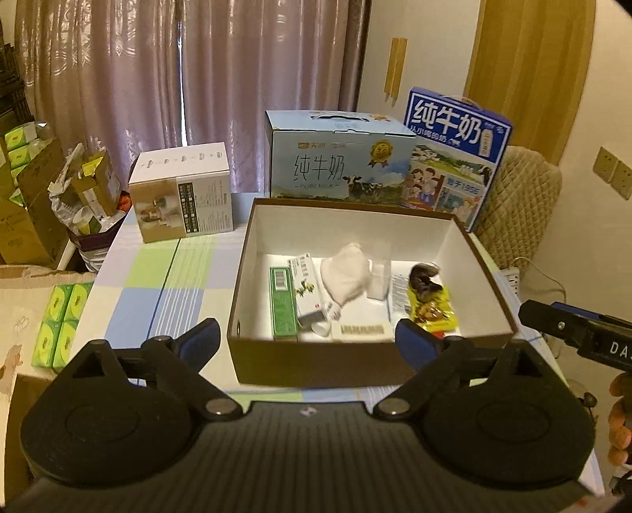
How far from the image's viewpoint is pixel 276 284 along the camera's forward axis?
397 mm

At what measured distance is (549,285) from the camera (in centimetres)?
80.6

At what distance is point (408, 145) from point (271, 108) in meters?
0.982

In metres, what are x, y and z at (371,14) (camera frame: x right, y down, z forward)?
(0.268, -1.036, 0.961)

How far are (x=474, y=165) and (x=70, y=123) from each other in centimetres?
168.8

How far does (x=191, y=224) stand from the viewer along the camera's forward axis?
51.2cm

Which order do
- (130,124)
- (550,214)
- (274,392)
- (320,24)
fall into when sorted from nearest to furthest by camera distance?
1. (274,392)
2. (550,214)
3. (320,24)
4. (130,124)

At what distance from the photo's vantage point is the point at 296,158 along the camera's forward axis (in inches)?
19.19

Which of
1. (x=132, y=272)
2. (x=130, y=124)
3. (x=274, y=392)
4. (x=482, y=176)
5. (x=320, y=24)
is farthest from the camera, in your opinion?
(x=130, y=124)

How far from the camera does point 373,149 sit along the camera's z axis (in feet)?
1.665

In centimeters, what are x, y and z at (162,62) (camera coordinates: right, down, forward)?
(-64.5, -83.0, 97.5)

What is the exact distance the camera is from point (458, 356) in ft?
0.267

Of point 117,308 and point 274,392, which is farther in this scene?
point 117,308

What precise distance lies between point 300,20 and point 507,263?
4.196 ft

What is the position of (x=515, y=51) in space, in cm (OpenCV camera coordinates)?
(51.2, -50.1, 46.8)

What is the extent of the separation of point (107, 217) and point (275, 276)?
0.840m

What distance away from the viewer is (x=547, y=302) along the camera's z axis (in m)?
0.814

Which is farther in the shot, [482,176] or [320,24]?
[320,24]

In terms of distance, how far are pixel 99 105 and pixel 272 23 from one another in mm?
897

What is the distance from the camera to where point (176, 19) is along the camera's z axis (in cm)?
85.9

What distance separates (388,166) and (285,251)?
0.255 meters

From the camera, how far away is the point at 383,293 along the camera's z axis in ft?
1.509

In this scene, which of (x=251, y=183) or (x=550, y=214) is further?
(x=251, y=183)
